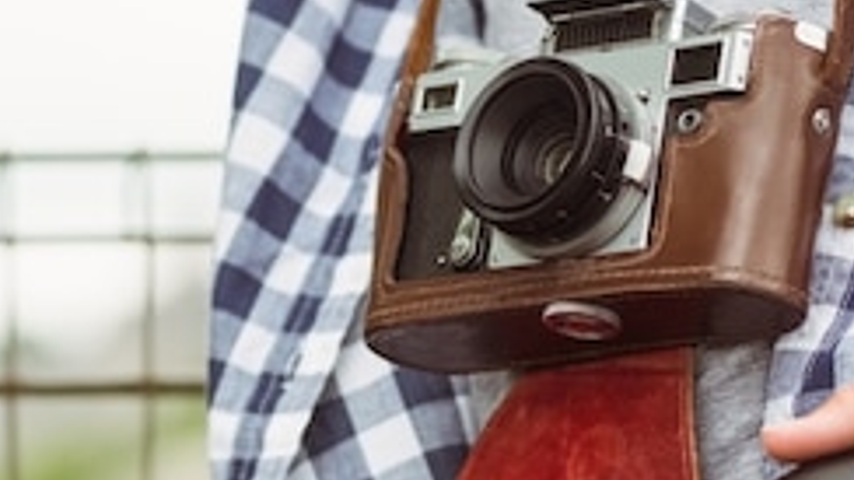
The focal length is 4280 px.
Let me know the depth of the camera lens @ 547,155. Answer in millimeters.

1333 mm, roughly.

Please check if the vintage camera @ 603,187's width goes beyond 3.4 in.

Yes.

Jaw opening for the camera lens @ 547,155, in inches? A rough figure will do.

Somewhere near 2 in.

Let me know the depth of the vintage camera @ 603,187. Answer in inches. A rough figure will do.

The camera is 52 in from the vintage camera @ 603,187.

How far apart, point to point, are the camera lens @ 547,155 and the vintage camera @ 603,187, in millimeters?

My estimate is 28 mm.

